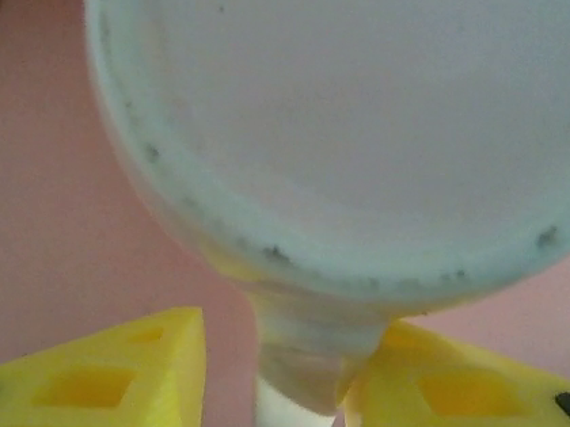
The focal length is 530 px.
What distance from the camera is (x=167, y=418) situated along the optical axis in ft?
0.222

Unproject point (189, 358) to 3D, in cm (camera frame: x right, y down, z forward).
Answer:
(-1.4, 2.2, 8.1)

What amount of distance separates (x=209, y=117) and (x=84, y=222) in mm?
113

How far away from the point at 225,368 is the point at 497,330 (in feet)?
0.246

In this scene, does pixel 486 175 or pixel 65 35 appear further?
pixel 65 35

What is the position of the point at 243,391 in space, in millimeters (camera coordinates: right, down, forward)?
(-12, 49, 151)

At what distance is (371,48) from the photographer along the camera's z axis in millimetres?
48

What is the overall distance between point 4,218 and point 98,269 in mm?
31

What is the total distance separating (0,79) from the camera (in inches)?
5.73

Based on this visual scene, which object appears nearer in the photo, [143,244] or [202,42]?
[202,42]

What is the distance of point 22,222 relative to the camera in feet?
0.488

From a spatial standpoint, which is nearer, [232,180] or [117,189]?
[232,180]

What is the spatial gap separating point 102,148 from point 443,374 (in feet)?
0.363

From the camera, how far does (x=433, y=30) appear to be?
4.8 cm

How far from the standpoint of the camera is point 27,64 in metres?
0.145

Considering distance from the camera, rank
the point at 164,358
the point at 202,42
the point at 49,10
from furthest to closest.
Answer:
the point at 49,10, the point at 164,358, the point at 202,42

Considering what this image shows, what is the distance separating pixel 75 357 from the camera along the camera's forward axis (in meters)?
0.073

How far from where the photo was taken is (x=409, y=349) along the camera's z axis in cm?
7.8

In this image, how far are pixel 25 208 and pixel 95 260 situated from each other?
0.025 meters

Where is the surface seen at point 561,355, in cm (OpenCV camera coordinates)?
(7.5, 3.8, 14.8)

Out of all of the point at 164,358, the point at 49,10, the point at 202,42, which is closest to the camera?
the point at 202,42

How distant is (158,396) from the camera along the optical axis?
0.212 ft

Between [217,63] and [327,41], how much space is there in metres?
0.010
